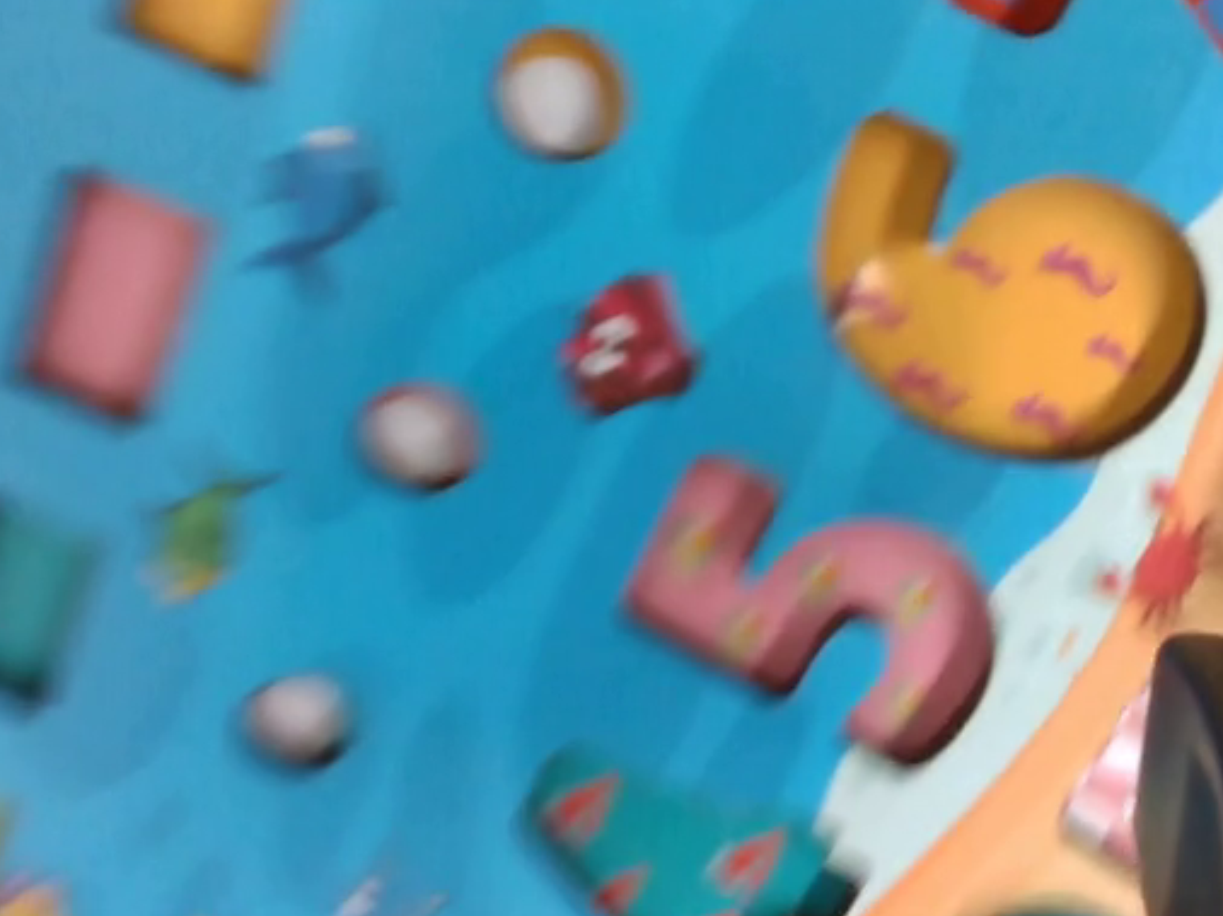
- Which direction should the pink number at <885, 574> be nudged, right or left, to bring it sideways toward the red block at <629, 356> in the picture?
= left
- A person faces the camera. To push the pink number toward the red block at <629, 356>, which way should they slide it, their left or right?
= right
